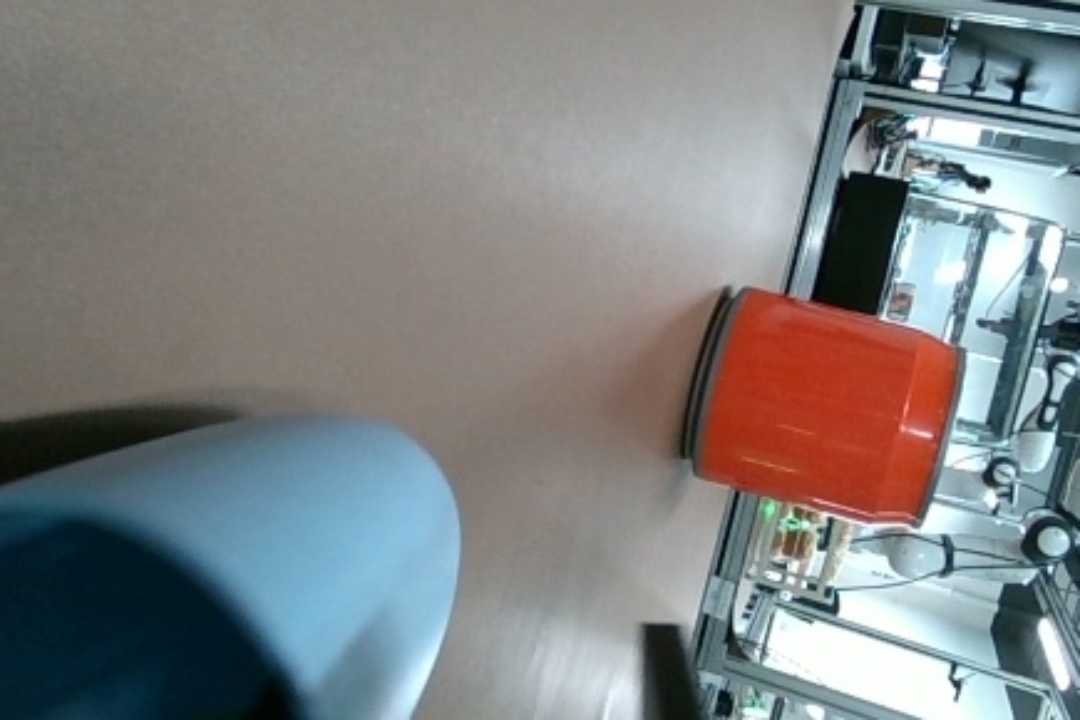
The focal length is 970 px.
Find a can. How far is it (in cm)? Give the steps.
Position in the image: (823, 396)
Opposite edges: (796, 502), (844, 311)
Size in pixels = sqrt((844 - 796)^2 + (502 - 311)^2) = 197 px
Physical size ≈ 16.5 cm
Distance from the camera = focal length * physical size / size in pixels = 970 * 16.5 / 197 = 81.2 cm
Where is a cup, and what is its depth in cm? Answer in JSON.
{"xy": [180, 607], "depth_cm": 18.3}
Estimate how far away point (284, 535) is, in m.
0.15
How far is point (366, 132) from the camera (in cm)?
24.5
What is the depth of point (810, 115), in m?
1.14
